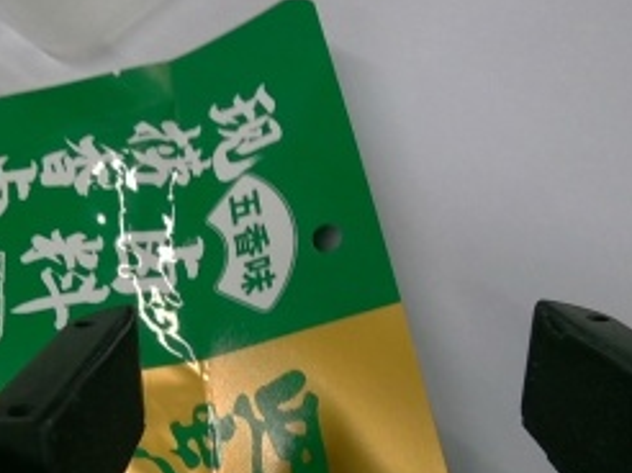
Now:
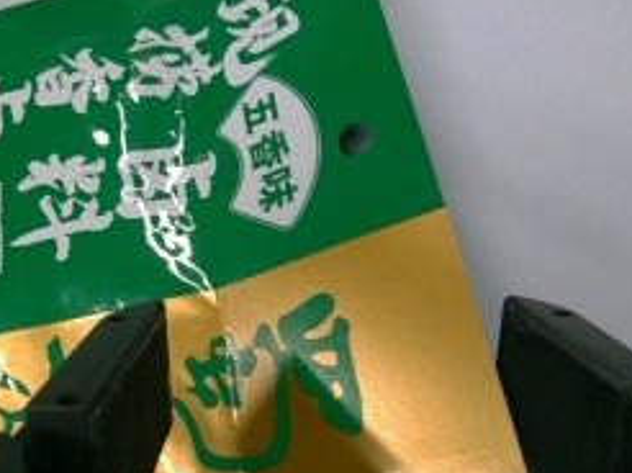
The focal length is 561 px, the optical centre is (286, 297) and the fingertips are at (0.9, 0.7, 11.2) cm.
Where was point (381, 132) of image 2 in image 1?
[349, 233]
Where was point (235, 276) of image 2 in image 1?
[217, 350]
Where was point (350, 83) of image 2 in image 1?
[324, 188]
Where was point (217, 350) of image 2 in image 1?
[199, 416]
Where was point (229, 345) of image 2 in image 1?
[211, 412]
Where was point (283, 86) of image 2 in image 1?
[266, 185]
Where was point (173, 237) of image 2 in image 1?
[163, 312]
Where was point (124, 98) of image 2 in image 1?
[123, 184]
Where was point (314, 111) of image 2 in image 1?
[292, 210]
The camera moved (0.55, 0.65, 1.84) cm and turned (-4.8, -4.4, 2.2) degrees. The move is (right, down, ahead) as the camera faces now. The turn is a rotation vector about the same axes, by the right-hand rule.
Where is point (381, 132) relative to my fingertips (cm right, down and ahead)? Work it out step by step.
In image 1: (349, 233)
Lens distortion: small
Without the rotation = (349, 233) rotated by (4.8, 4.4, -2.2) degrees = (391, 180)
Shift in y = 180 - 132 = 48 px
Pixels from centre = 180 - 297 = -117 px
Depth = (focal length × move down - pixels from centre × move ahead) / shift = (561 × 0.65 - (-117) × 1.84) / 48 = (364.65 - (-215.28)) / 48 = 579.93 / 48 = 12.1 cm
Right of the camera = (x - centre x) × depth / focal length = (381 - 286) × 12.1 / 561 = 2.0 cm
Down from the camera = (y - centre y) × depth / focal length = (132 - 297) × 12.1 / 561 = -3.6 cm
Offset = (right, down, depth) - fingertips = (2.0, -3.6, 12.1) - (0.9, 0.7, 11.2) = (1.1, -4.3, 0.9) cm
Would closing now pinch that exact spot? no
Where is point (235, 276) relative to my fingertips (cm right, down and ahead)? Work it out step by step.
In image 1: (217, 350)
Lens distortion: small
Without the rotation = (217, 350) rotated by (4.8, 4.4, -2.2) degrees = (262, 304)
Shift in y = 304 - 276 = 28 px
Pixels from centre = 304 - 297 = 7 px
Depth = (focal length × move down - pixels from centre × move ahead) / shift = (561 × 0.65 - 7 × 1.84) / 28 = (364.65 - 12.88) / 28 = 351.77 / 28 = 12.6 cm
Right of the camera = (x - centre x) × depth / focal length = (235 - 286) × 12.6 / 561 = -1.1 cm
Down from the camera = (y - centre y) × depth / focal length = (276 - 297) × 12.6 / 561 = -0.5 cm
Offset = (right, down, depth) - fingertips = (-1.1, -0.5, 12.6) - (0.9, 0.7, 11.2) = (-2.0, -1.2, 1.4) cm
Would closing now pinch that exact spot? no
